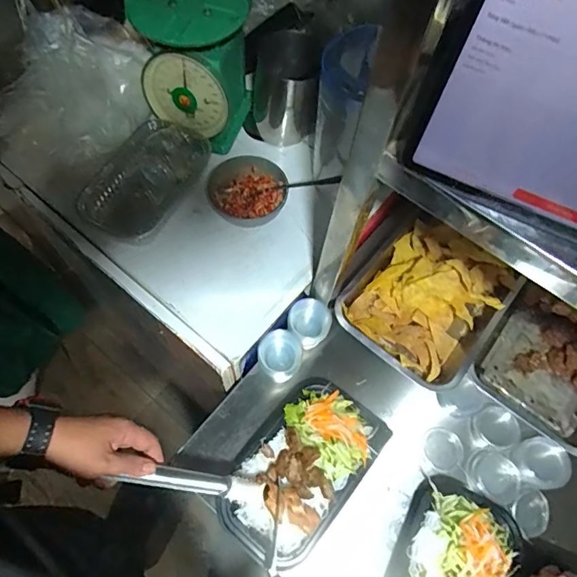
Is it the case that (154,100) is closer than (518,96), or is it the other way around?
(518,96)

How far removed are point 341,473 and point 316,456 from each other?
0.138ft

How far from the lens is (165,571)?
1.224m

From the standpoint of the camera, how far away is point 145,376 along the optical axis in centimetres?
150.7

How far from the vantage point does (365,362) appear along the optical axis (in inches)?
37.67

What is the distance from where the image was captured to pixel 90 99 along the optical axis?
2.308 feet

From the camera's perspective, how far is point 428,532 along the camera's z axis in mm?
553

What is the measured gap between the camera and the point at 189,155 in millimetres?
739

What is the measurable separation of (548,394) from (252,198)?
526 mm

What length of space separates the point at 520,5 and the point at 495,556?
561mm

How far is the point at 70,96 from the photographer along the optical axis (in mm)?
689

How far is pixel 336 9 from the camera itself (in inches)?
27.91

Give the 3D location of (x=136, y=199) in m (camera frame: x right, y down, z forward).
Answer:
(-0.223, -0.131, 0.663)

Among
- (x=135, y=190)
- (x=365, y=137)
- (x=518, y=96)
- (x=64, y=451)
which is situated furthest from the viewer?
(x=135, y=190)

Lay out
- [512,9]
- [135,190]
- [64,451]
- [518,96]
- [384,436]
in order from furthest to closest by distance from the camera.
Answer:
[135,190], [384,436], [64,451], [518,96], [512,9]

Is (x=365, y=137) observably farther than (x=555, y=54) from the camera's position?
Yes

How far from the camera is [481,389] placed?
0.643 metres

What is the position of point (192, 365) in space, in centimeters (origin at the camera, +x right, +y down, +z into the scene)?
(-32.0, 25.6, 151.3)

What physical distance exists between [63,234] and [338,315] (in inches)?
16.44

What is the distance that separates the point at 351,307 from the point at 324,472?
24.1cm

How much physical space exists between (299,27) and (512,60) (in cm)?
52.6

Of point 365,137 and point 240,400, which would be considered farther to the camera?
point 240,400

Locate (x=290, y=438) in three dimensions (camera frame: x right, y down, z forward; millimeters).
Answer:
(3, 194, 584)
